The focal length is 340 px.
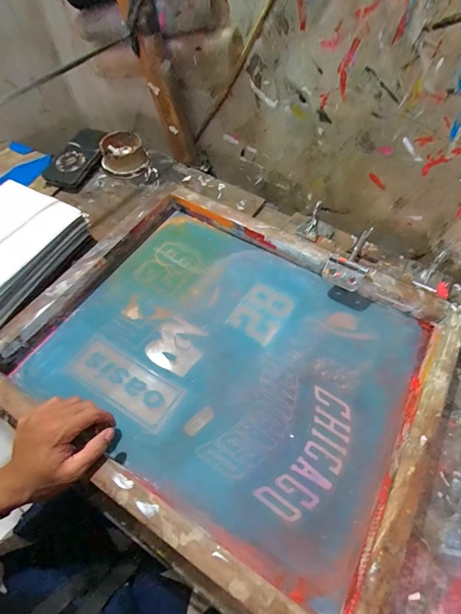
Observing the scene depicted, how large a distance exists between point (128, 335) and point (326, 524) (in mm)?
357

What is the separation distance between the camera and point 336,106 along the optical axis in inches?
20.21

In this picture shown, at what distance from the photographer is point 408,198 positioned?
21.77 inches

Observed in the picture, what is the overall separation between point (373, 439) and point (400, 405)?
0.065 meters

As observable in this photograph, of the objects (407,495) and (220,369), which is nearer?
(407,495)

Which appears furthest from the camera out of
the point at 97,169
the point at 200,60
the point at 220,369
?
the point at 97,169

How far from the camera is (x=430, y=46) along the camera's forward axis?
1.315ft

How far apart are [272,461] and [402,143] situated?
0.484m

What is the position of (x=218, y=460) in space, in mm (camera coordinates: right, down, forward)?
(-15, 191, 417)

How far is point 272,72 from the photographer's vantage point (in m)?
0.531

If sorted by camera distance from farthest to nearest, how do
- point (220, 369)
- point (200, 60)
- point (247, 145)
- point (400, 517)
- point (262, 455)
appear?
point (247, 145), point (200, 60), point (220, 369), point (262, 455), point (400, 517)

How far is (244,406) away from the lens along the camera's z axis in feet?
1.480

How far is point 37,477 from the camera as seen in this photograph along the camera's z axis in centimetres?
34.9

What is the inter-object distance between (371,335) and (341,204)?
0.275 m

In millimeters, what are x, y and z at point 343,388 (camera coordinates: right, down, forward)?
(158, 115, 470)

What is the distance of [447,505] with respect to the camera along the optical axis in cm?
40.0

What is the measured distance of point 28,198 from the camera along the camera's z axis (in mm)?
570

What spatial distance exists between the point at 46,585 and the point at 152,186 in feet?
2.158

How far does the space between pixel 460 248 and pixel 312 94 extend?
1.143 feet

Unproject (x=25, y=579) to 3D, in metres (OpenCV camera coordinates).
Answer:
(-0.238, 0.316, 0.390)

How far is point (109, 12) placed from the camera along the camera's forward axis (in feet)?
2.150

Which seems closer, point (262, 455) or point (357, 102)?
point (262, 455)
